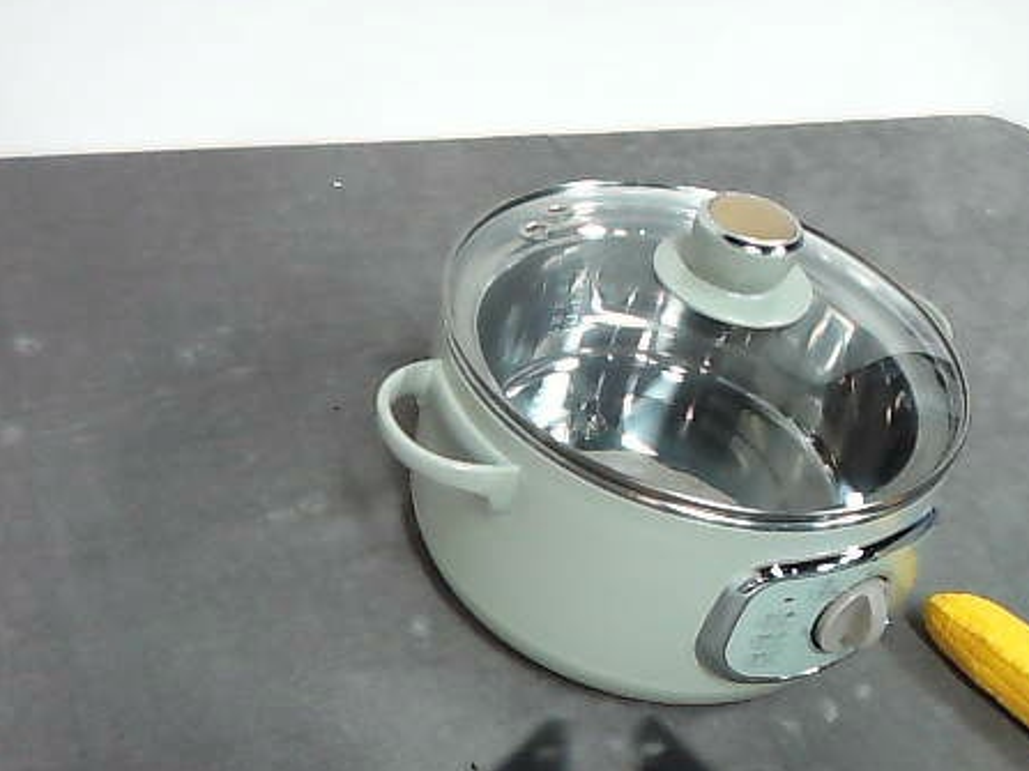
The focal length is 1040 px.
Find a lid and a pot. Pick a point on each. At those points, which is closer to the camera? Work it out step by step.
Lid: pixel (608, 337), depth ≈ 54.4 cm
Pot: pixel (560, 576), depth ≈ 42.1 cm
Comparison: 42.1 < 54.4
Closer to the camera: pot
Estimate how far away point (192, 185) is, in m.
0.709
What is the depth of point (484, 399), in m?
0.407
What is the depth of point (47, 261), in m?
0.623
